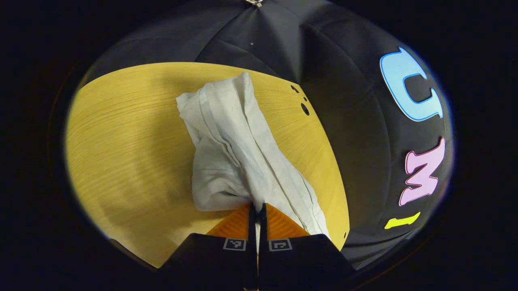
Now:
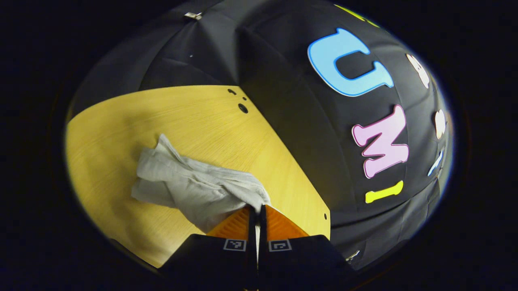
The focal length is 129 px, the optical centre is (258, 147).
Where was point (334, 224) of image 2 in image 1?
[348, 243]
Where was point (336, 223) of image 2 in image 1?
[350, 243]
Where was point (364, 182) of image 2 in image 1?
[394, 209]
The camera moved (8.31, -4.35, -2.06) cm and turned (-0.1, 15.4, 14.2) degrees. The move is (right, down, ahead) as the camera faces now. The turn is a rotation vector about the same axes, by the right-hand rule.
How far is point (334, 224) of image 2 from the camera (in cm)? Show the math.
In image 1: (348, 243)
Lens distortion: too large to triangulate
Depth ≈ 76.2 cm
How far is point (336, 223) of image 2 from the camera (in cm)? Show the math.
In image 1: (350, 243)
Lens distortion: too large to triangulate
Depth ≈ 75.7 cm
